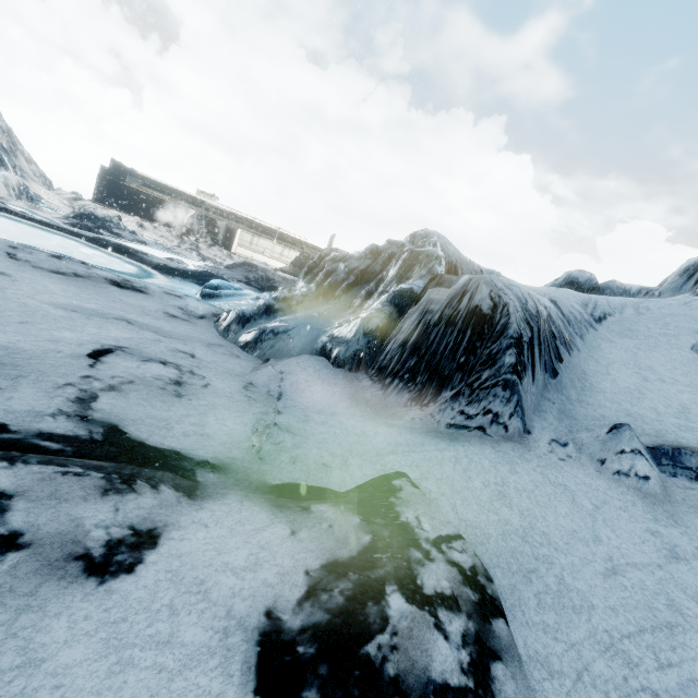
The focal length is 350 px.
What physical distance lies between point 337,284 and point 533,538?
7.89m

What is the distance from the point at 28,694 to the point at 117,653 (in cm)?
32

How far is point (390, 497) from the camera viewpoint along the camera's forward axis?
3422 millimetres

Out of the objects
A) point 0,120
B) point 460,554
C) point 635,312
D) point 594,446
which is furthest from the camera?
point 0,120

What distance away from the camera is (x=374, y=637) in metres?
2.07

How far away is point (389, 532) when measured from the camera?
2938 mm

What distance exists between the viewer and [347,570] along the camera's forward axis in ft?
8.13

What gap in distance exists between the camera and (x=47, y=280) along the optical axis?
321 inches

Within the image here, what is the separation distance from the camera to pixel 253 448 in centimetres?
423

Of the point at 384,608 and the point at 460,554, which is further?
the point at 460,554

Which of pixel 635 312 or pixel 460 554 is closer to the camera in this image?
pixel 460 554

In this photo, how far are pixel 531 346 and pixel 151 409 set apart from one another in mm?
5385

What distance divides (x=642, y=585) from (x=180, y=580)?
11.6ft

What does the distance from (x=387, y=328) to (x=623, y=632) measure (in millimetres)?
5637

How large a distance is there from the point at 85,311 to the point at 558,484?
28.2ft

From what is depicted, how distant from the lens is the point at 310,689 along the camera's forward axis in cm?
176

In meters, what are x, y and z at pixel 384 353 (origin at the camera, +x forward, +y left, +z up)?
(6.95, -0.71, -0.10)

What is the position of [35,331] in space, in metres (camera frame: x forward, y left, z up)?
(5.30, 4.76, 0.27)

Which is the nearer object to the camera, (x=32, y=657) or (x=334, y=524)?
(x=32, y=657)

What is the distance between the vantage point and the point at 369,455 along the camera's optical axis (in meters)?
4.21

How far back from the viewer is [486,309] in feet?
18.4

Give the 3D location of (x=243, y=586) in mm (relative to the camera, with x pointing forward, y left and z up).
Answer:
(2205, 665, -1499)

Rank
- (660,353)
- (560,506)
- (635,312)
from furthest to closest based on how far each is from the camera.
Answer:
1. (635,312)
2. (660,353)
3. (560,506)
